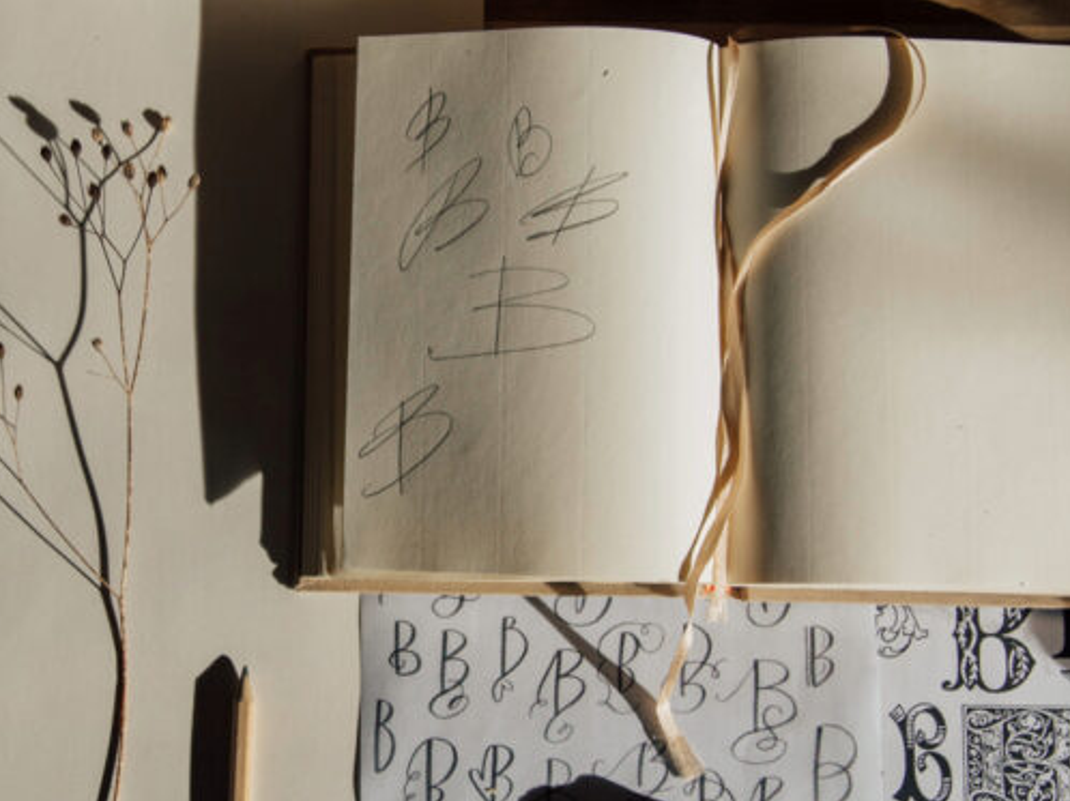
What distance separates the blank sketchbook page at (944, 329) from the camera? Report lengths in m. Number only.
0.601
